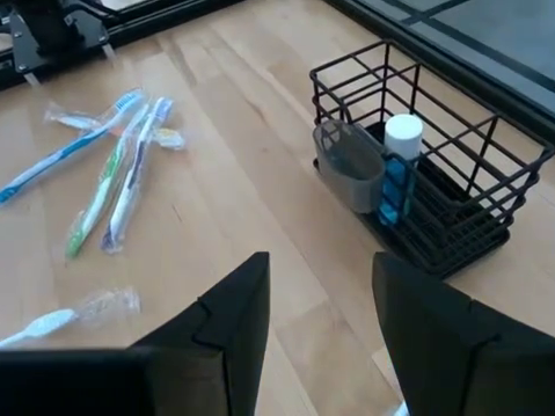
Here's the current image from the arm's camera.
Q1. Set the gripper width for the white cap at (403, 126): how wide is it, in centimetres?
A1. Approximately 2.1 centimetres.

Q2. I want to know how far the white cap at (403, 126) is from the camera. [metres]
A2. Maybe 0.229 metres.

